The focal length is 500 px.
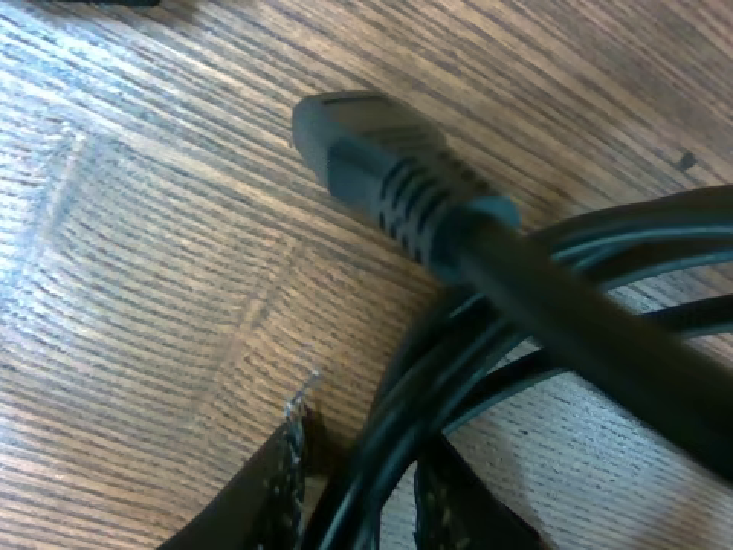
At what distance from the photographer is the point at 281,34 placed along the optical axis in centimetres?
7.9

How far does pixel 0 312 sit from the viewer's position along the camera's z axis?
0.278 feet

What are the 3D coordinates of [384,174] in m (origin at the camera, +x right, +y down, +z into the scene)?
(0.002, -0.012, 0.060)

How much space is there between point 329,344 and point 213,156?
4.0cm

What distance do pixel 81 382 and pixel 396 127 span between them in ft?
0.239

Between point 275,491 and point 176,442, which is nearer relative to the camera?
point 275,491

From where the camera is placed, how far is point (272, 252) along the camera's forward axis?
0.089 m

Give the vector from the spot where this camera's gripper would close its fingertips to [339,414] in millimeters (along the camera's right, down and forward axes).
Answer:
(-4, -5, 6)

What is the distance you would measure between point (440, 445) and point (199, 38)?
0.076m

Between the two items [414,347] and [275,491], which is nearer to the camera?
[275,491]

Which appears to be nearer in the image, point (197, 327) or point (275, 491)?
point (275, 491)

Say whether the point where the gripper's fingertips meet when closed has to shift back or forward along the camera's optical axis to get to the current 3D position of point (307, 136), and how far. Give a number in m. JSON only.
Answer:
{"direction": "back", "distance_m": 0.019}

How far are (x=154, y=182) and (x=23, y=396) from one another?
0.047m

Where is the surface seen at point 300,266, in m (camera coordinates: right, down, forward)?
(-0.012, -0.002, 0.091)

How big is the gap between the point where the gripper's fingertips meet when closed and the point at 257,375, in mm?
25

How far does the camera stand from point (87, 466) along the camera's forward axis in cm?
9.6

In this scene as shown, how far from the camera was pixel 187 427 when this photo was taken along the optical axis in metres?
0.097

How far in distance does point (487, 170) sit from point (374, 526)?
0.069 metres

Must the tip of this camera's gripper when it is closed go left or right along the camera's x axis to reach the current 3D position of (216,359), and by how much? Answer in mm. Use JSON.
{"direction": "left", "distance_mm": 27}

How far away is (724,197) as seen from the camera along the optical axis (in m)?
0.081

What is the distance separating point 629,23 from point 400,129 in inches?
2.04

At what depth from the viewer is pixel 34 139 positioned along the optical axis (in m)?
0.078

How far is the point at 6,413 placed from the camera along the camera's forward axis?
0.296 ft

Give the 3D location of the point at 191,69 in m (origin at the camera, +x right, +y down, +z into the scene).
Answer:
(-0.028, -0.033, 0.079)

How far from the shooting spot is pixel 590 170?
94 mm
